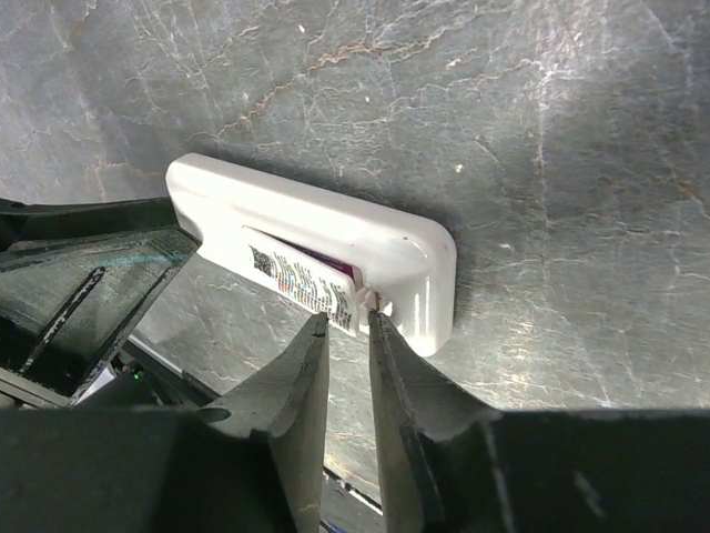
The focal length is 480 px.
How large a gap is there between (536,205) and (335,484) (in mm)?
244

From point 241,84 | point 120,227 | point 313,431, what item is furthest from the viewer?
point 120,227

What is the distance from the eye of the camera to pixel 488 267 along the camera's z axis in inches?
5.66

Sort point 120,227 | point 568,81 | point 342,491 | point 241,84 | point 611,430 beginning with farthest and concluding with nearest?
1. point 342,491
2. point 120,227
3. point 241,84
4. point 568,81
5. point 611,430

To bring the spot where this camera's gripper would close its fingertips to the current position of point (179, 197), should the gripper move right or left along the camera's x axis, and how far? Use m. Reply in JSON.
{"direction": "left", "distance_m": 0.070}

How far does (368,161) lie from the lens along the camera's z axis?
0.499ft

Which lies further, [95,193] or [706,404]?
[95,193]

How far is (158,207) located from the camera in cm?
21.6

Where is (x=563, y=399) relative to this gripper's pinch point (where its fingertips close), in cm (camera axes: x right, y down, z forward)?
(6.8, 2.5, 0.2)

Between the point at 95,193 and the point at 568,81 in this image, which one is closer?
the point at 568,81

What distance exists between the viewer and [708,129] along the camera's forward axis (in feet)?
0.308

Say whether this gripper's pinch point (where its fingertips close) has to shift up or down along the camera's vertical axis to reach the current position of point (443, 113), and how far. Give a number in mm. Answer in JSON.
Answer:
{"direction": "up", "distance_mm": 58}

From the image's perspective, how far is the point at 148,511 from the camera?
0.030m

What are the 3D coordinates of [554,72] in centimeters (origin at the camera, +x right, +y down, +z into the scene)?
(4.4, -4.3, 10.6)

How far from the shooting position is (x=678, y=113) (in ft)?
0.313

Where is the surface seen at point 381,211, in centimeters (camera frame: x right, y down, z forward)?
(0.8, -1.7, 15.0)

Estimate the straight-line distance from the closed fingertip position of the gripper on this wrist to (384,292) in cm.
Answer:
1.5

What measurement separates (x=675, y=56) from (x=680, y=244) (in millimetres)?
41

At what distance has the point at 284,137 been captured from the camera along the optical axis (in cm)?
17.1

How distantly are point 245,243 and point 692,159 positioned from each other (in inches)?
5.41

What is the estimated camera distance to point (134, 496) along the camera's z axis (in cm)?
3.0

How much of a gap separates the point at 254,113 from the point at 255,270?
0.190ft

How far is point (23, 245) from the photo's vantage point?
0.184 metres

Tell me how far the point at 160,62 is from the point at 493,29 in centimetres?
14.2

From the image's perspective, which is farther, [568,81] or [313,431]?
[568,81]

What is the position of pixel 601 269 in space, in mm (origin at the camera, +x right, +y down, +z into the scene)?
(63, 1, 122)
